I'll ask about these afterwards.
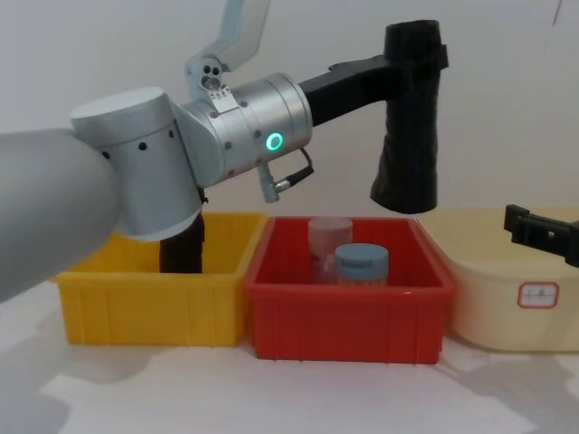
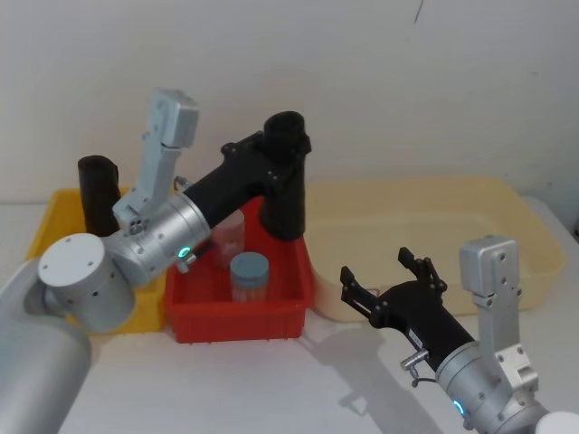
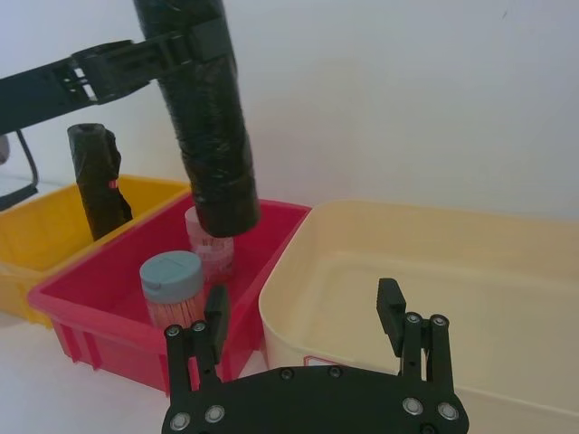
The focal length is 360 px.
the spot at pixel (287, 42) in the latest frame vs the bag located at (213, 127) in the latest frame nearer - the bag located at (213, 127) in the latest frame
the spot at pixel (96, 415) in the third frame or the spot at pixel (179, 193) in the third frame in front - the spot at pixel (96, 415) in the third frame
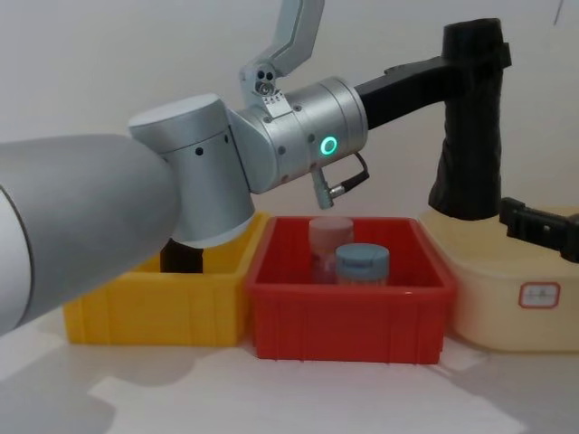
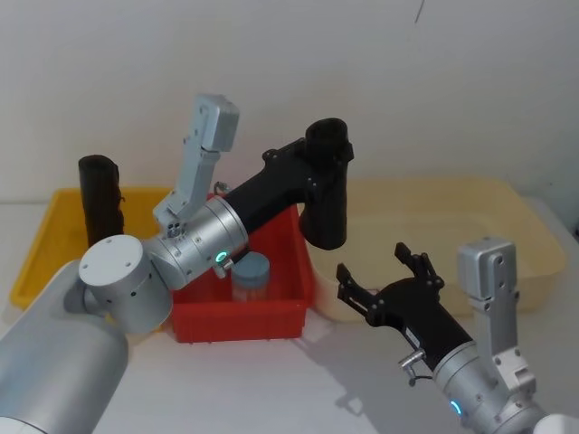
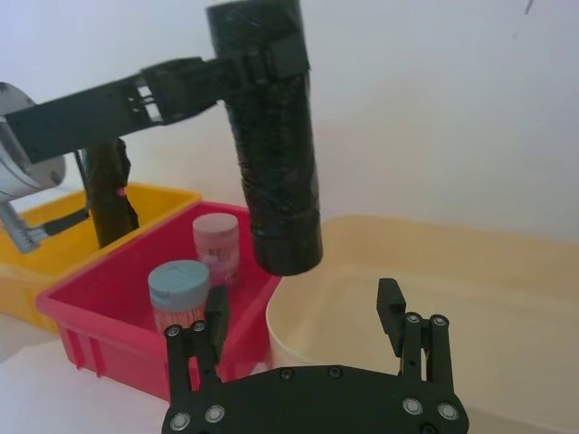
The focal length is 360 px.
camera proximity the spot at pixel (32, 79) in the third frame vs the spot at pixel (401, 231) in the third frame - the spot at pixel (32, 79) in the third frame
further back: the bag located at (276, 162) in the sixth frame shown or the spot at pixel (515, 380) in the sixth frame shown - the spot at pixel (515, 380) in the sixth frame shown
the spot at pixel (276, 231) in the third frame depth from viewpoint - 44.5cm
